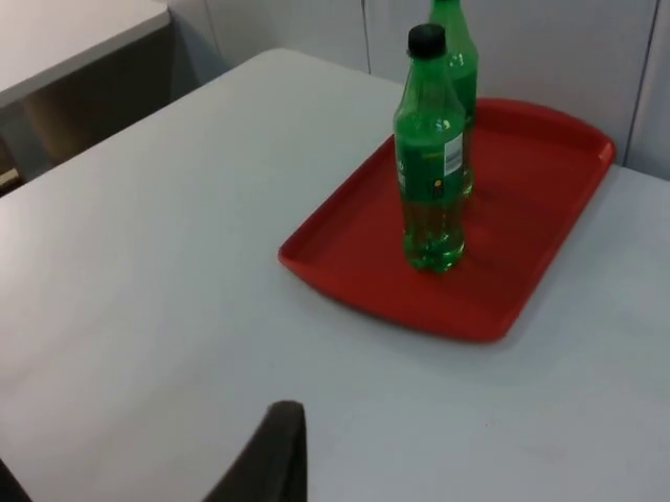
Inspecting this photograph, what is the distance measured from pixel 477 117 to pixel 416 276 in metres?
0.288

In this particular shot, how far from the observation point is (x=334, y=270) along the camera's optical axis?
673mm

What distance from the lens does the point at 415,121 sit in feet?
1.771

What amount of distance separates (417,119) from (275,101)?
46.3cm

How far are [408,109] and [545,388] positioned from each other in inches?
10.31

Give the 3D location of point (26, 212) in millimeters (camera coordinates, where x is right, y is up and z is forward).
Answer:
(-395, 73, 829)

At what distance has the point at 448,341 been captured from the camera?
58.6 centimetres

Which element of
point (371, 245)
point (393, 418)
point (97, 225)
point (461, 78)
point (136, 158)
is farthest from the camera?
point (136, 158)

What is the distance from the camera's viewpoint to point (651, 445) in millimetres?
489

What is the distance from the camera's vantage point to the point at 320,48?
101.8cm

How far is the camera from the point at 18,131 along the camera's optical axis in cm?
128.0

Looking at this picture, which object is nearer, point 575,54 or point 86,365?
point 86,365

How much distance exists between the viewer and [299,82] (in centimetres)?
98.9

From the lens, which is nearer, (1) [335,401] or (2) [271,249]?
(1) [335,401]

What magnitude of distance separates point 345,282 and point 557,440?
0.253 metres

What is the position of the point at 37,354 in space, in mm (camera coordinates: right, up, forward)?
(-297, -85, 644)

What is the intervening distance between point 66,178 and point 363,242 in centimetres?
44.6

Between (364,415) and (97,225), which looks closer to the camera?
(364,415)

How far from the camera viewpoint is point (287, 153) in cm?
85.1

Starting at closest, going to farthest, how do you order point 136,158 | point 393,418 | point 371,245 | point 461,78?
point 393,418 < point 461,78 < point 371,245 < point 136,158

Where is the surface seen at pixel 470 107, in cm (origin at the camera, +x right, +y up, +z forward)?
(14.0, 16.6, 65.6)

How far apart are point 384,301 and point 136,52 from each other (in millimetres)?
933

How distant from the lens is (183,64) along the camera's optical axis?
4.427 ft
